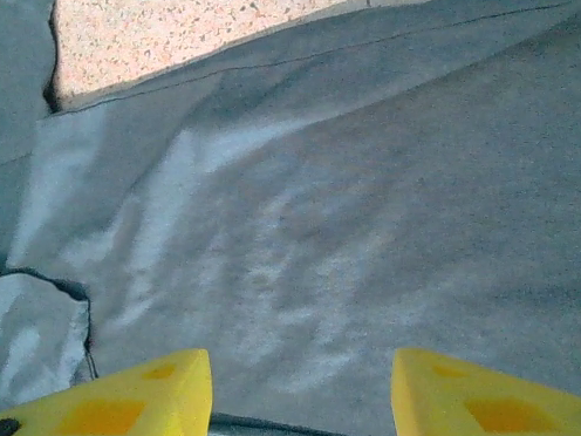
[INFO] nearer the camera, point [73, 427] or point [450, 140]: Point [73, 427]
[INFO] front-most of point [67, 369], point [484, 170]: Point [484, 170]
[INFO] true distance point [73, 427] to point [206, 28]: 238 millimetres
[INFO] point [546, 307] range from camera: 190 millimetres
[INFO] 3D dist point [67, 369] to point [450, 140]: 357 millimetres
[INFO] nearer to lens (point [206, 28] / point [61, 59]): Point [206, 28]
